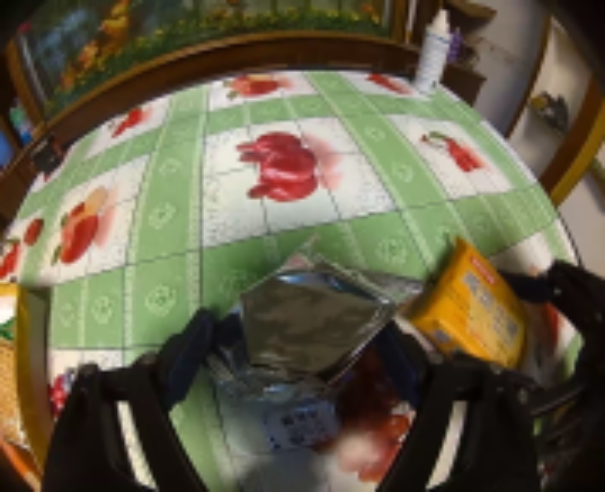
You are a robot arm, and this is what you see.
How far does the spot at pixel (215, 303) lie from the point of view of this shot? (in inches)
Around 5.0 inches
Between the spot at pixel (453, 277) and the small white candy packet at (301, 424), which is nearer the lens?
The small white candy packet at (301, 424)
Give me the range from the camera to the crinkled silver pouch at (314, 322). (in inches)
Around 3.7 inches
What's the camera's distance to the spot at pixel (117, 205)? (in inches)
Around 6.6 inches
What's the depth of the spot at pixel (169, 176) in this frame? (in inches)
Around 7.1 inches
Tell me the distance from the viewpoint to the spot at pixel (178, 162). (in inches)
Around 7.5 inches
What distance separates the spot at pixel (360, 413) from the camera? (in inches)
Around 3.7 inches
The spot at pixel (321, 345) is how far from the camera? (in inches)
Around 3.5 inches
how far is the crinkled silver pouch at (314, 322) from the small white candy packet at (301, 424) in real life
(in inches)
Around 1.9 inches
